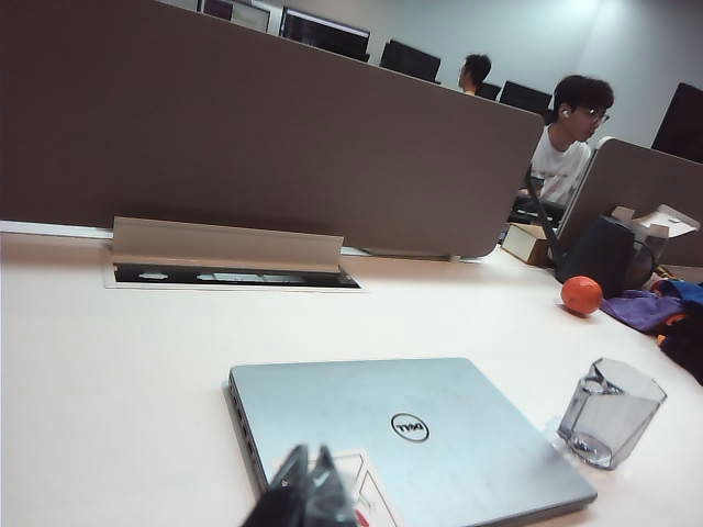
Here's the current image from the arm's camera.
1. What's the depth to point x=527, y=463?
51.1 cm
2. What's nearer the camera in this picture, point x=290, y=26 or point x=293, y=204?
point x=293, y=204
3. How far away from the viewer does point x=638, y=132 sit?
494.9 cm
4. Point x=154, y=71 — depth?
66.6 cm
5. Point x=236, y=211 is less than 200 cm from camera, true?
yes
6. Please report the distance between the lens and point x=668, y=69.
475.2 cm
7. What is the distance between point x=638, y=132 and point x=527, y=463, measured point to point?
534.8 cm
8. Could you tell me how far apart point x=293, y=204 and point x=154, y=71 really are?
29.0 cm
